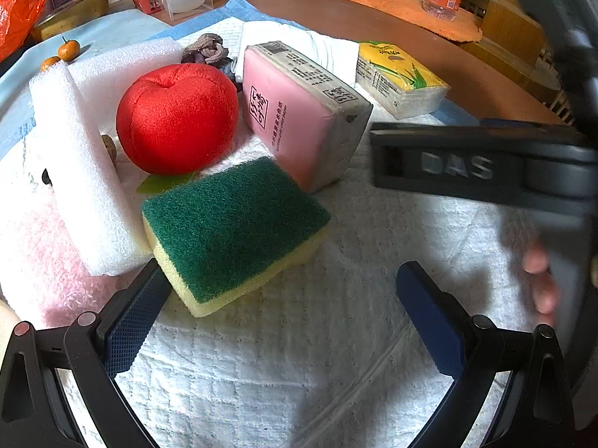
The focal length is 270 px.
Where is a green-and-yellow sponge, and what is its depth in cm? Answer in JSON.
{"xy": [222, 233], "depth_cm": 8.0}
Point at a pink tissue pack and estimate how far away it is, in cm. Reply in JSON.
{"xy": [310, 118], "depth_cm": 10.4}
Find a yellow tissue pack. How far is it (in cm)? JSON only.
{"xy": [396, 79], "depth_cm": 15.2}
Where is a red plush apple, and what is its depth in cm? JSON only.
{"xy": [178, 114], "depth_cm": 10.4}
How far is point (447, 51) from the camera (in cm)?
25.9
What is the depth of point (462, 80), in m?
0.219
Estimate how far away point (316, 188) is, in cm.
13.1
